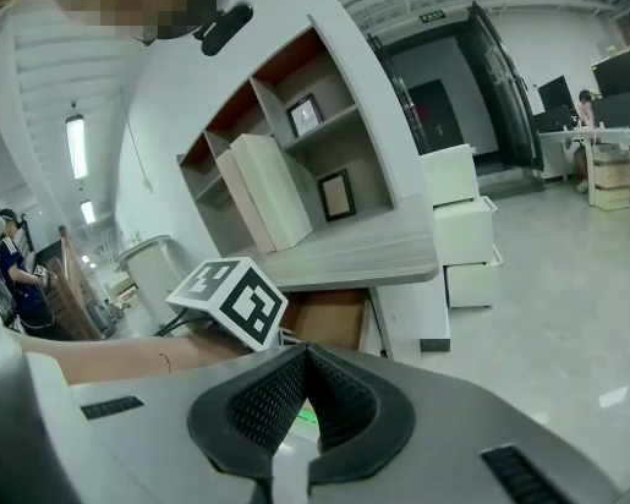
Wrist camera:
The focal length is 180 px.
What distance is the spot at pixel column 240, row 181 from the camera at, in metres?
0.475

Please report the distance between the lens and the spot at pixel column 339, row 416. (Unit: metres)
0.073

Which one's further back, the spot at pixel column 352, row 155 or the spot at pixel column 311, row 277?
spot at pixel column 352, row 155

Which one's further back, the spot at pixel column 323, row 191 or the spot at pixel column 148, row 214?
spot at pixel column 148, row 214

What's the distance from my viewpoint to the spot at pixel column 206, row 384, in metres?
0.060

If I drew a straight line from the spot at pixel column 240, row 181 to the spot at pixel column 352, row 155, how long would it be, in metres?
0.355

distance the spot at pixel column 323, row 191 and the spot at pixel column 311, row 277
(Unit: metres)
0.447

